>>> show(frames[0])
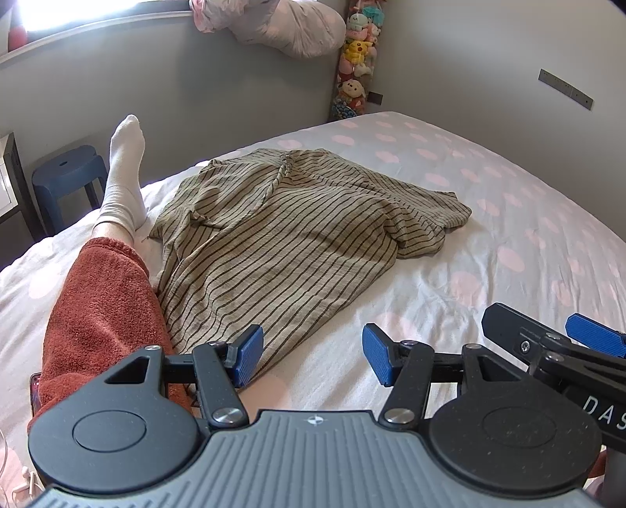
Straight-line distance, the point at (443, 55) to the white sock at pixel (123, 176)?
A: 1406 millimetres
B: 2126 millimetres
B
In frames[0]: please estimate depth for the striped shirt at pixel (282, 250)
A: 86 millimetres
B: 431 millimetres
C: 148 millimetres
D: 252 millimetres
B
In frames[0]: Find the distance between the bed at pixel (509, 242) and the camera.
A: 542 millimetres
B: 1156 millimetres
A
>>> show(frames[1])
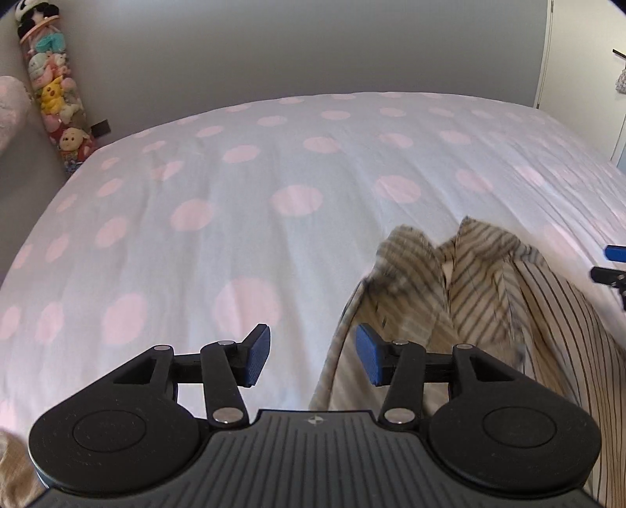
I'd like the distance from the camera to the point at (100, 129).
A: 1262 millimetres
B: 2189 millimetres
A
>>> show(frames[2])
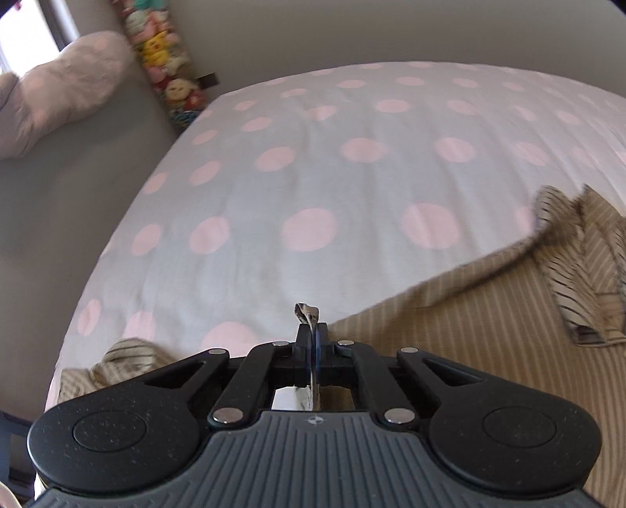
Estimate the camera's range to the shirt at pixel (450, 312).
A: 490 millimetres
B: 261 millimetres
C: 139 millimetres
B
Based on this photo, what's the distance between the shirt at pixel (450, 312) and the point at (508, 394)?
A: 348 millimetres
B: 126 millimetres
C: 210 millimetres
C
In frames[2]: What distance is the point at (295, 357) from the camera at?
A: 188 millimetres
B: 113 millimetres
B
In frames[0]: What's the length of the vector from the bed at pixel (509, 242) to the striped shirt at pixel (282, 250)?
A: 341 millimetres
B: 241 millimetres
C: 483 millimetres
C
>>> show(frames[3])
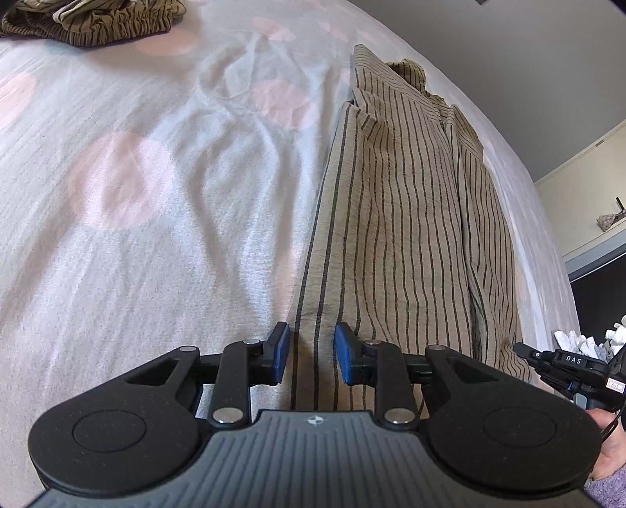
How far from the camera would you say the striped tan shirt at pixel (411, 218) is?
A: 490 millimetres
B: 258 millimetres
B
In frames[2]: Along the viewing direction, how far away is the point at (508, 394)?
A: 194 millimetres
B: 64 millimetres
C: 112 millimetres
B
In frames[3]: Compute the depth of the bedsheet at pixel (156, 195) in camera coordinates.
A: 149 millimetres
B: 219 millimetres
A
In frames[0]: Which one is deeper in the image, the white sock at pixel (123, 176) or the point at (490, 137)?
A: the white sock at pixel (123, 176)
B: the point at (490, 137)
B
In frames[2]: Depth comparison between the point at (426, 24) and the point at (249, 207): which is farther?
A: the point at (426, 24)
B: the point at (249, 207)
A
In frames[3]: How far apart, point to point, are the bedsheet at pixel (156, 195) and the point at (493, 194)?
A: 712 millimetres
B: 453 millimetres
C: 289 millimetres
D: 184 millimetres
B
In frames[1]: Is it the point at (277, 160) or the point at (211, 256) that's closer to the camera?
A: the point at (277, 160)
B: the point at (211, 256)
B
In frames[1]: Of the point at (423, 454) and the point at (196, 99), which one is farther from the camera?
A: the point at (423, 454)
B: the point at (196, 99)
B
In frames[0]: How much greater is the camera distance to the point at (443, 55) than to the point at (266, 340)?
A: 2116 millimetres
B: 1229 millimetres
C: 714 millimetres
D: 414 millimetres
B
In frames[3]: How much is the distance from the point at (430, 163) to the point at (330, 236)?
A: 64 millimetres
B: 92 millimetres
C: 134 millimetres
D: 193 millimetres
D
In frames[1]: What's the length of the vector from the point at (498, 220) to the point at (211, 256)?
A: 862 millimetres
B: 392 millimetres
B
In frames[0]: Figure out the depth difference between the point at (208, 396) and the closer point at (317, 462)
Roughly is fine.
21 millimetres
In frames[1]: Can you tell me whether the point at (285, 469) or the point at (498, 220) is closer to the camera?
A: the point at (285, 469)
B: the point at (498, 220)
A
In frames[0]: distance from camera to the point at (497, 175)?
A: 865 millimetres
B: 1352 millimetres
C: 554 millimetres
A
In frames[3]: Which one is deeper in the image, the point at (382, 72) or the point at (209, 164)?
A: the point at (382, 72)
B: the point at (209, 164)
A
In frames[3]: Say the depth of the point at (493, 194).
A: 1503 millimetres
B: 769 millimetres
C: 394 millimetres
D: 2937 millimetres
C
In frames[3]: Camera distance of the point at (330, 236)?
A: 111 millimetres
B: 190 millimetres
B
